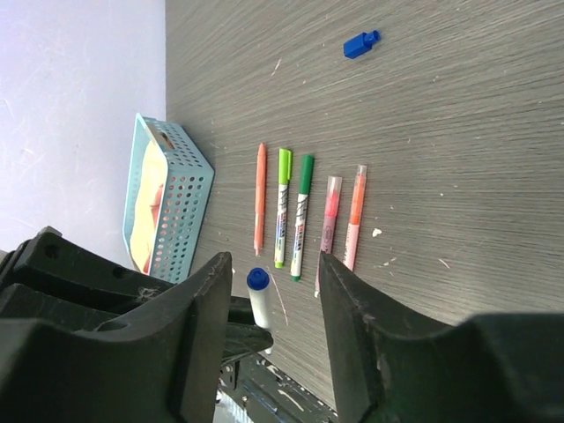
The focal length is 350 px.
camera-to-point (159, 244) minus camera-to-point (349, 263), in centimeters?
Approx. 26.1 centimetres
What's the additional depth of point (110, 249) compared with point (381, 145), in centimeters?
Approx. 48.5 centimetres
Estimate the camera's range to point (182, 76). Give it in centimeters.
Approx. 66.9 centimetres
